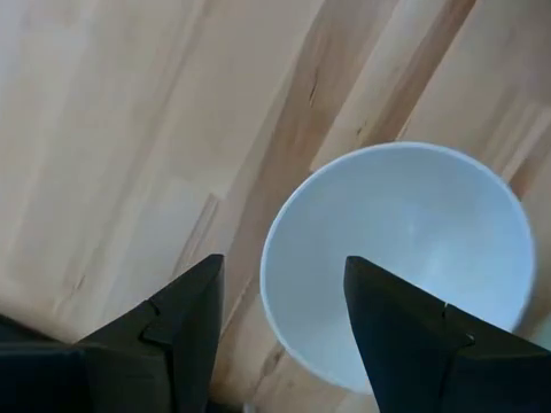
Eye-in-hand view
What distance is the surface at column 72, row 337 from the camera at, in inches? 12.0 in, roughly.
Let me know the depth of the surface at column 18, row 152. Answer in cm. I'd say 26.8 cm.
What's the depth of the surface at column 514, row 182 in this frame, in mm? It's 277 mm away.
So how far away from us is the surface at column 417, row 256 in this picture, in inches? Roughly 10.5 in from the viewpoint.
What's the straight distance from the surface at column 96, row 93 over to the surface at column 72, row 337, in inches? It comes to 8.0 in.
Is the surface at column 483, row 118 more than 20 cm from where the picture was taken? yes
